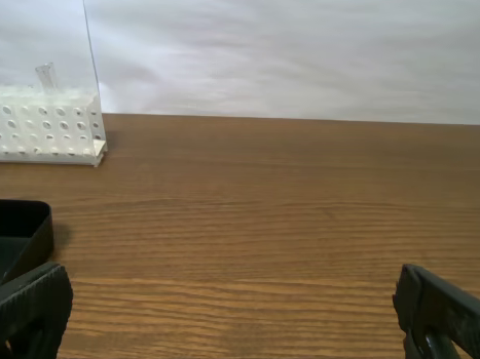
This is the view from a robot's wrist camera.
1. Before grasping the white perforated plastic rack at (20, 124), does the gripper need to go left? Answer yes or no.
Yes
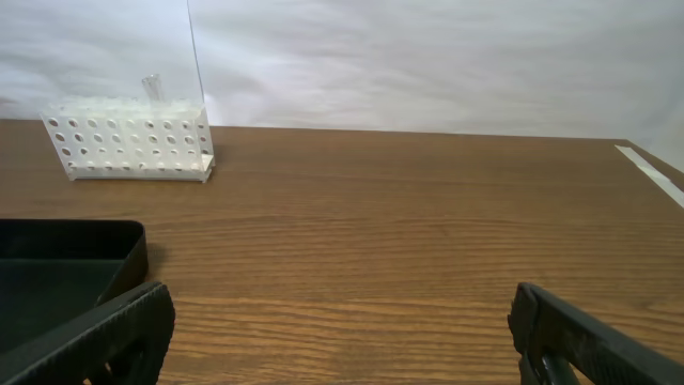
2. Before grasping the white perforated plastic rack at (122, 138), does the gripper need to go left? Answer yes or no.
Yes
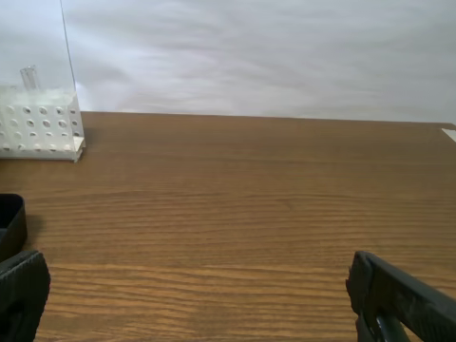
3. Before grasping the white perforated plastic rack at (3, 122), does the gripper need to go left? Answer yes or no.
Yes
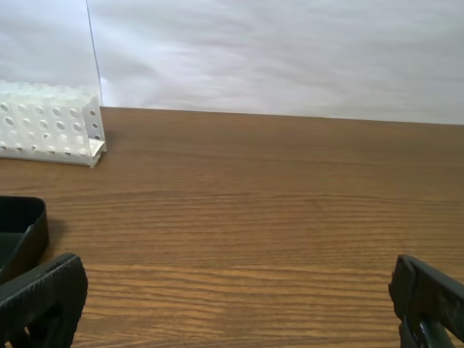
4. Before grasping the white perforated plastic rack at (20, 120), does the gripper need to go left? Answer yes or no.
Yes
